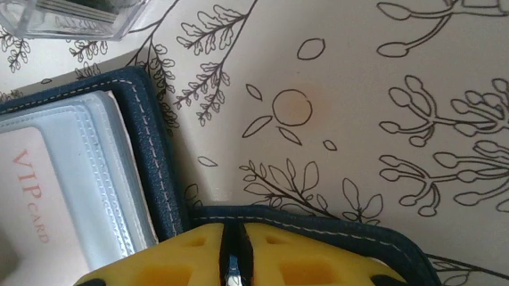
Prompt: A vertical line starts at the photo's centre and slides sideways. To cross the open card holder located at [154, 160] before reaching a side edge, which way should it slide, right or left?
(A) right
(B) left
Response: (B)

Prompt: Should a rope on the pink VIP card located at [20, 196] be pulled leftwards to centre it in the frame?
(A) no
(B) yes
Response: (A)

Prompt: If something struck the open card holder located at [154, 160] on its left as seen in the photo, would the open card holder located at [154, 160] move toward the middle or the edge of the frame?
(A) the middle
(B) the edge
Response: (A)

